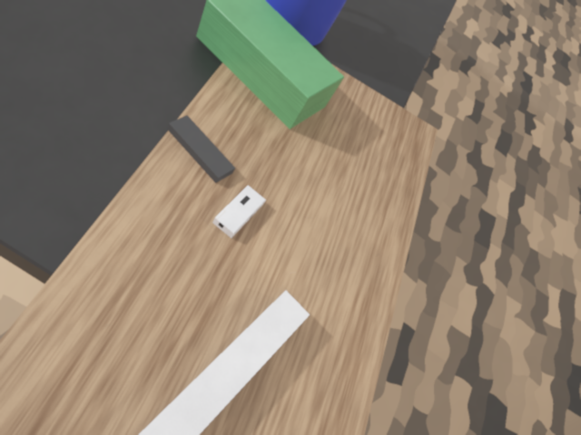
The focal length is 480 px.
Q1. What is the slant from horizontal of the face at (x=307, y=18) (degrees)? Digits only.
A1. 89

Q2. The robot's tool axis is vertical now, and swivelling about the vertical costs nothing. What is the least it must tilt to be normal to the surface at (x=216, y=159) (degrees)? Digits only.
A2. 0

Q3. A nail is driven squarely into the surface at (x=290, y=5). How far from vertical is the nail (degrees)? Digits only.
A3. 89

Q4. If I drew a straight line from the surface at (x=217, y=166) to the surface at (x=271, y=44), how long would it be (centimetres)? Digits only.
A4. 15.2

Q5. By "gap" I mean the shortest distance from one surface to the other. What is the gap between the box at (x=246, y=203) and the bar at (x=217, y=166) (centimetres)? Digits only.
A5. 2.1

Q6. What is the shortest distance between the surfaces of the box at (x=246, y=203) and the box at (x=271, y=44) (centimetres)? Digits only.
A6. 10.4

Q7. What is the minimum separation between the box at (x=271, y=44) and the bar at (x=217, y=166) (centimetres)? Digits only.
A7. 9.4

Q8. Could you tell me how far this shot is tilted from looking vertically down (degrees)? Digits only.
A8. 39

